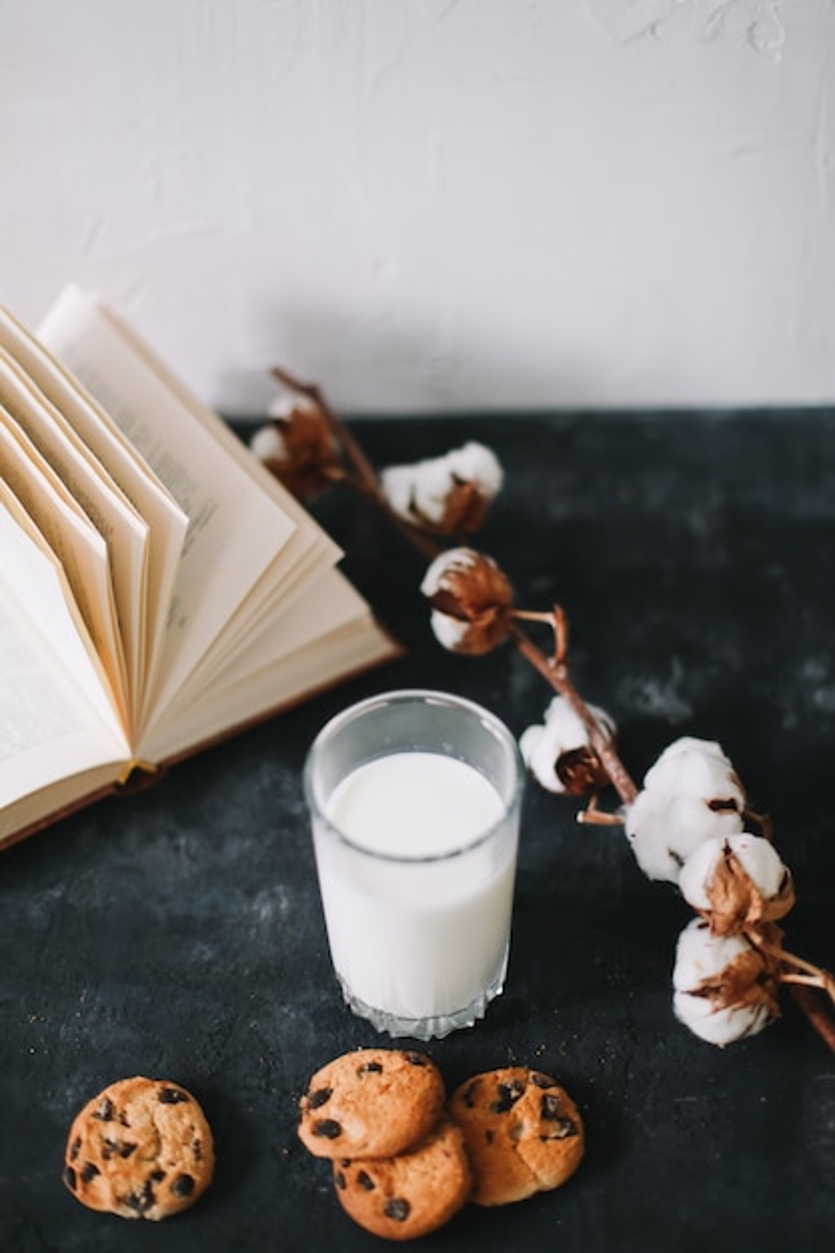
### The glass rim seen at (417, 699) width? Answer in a sentence.
I'd estimate 0.074 m.

### Teleop here, how wide is the glass of milk seen at (417, 855) so I can set the jaws? Answer in a sentence.
My estimate is 0.066 m.

### Estimate the chocolate chip cookie seen at (139, 1149)'s real width, not how big it looks in the image. Tell me briefly.
Just about 0.049 m.

### How long is the glass of milk seen at (417, 855)? Tell me briefly.
Looks like 0.115 m.

